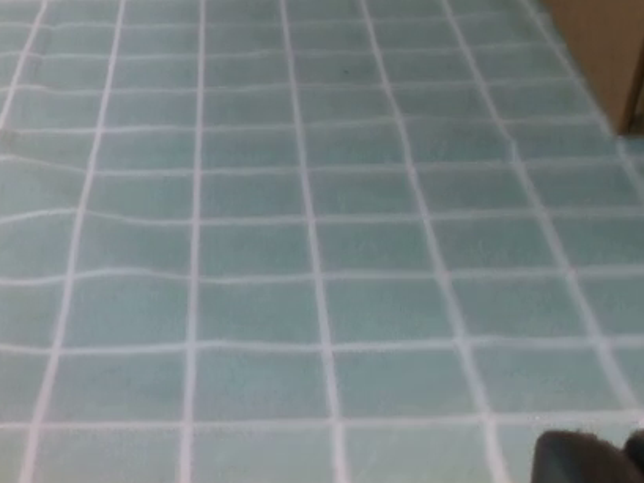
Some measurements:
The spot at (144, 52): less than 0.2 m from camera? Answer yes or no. No.
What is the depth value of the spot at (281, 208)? Around 0.379 m.
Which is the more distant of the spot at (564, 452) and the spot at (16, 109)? The spot at (16, 109).
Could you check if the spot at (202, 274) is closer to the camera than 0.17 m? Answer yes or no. No.
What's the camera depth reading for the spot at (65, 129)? Around 0.423 m.
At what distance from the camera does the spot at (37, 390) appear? Around 0.290 m.
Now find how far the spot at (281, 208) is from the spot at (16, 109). Around 0.146 m.
